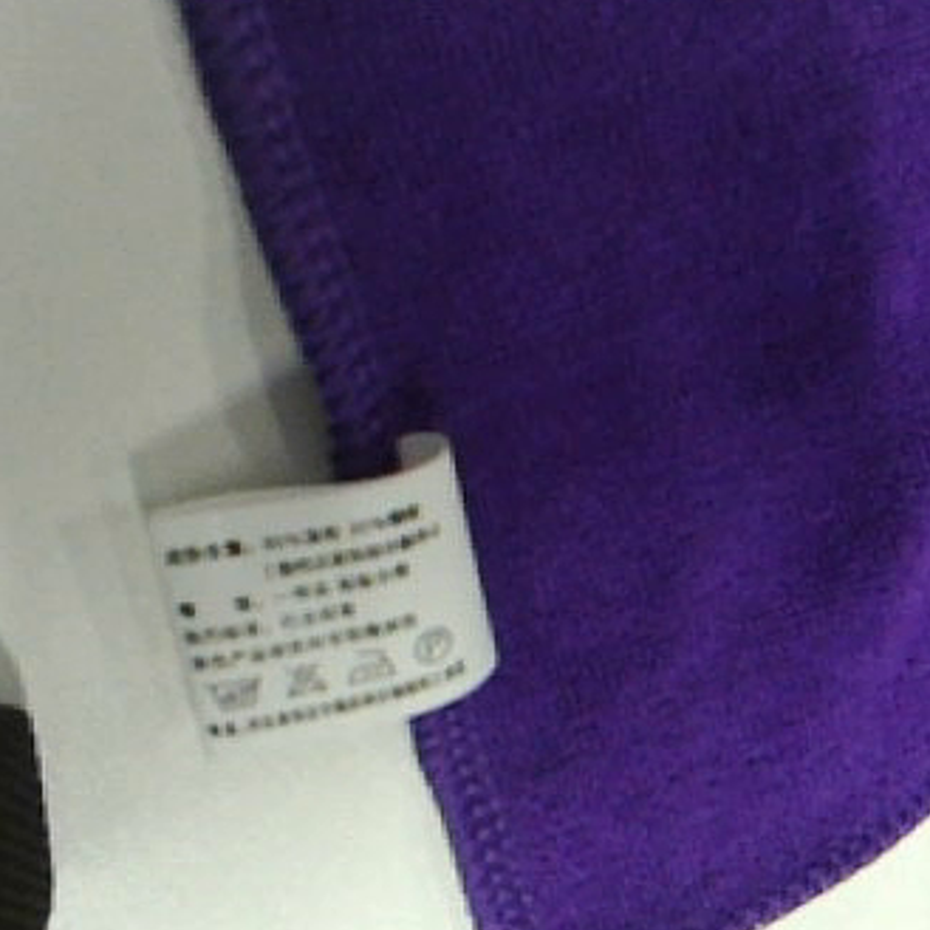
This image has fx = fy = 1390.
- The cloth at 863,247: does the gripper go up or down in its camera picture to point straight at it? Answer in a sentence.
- Per the wrist feed, pointing the jaws at the cloth at 863,247 needs a move up.
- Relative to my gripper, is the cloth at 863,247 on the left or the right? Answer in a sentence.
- To center on the cloth at 863,247, the arm must translate right.
